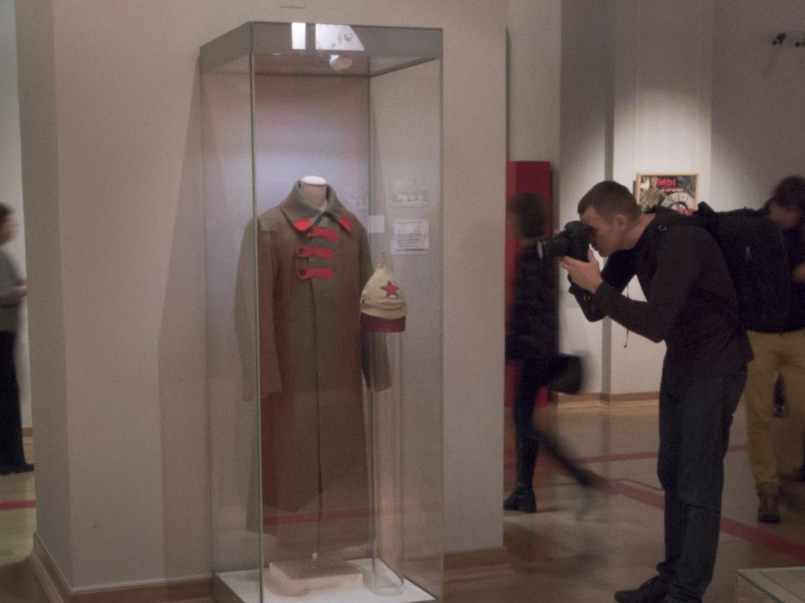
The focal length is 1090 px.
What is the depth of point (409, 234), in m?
3.76
